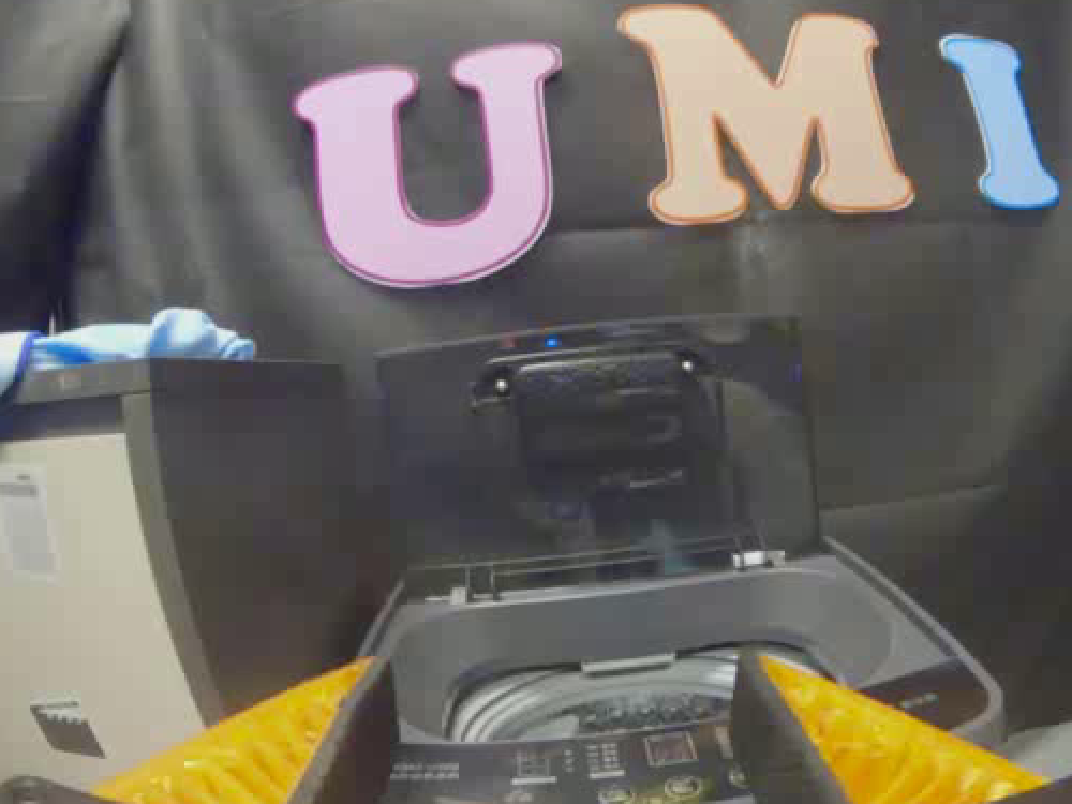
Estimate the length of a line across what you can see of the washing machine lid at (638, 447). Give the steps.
Actual size ≈ 34.3 cm
Opposite edges: (391, 475), (808, 429)
Size in the image = √((808 - 391)² + (475 - 429)²) = 420 px
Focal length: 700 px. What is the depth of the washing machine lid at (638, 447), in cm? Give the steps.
Distance = focal length × actual size / size in the image = 700 × 34.3 / 420 = 57.2 cm
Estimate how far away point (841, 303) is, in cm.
74.0
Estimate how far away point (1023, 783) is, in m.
0.074
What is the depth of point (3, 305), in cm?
57.7
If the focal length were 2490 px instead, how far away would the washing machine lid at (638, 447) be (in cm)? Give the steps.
Distance = focal length × actual size / size in the image = 2490 × 34.3 / 420 = 203.3 cm
